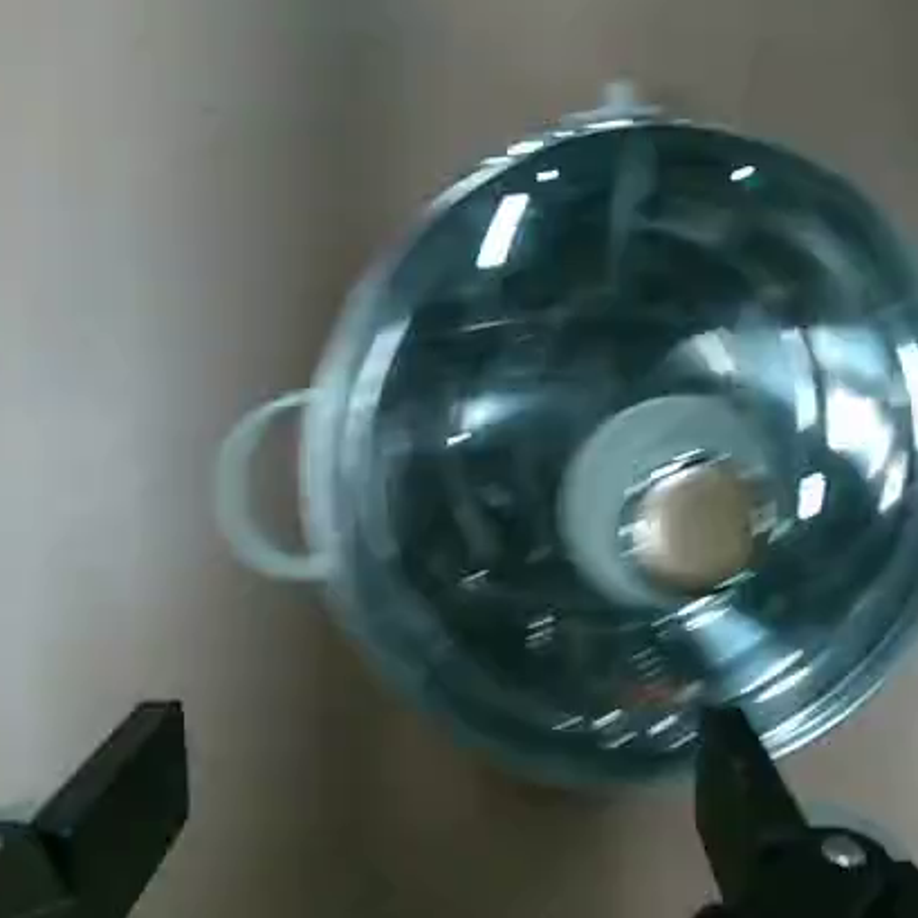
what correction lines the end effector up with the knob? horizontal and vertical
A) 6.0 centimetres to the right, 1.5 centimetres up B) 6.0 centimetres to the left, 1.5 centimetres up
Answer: A)
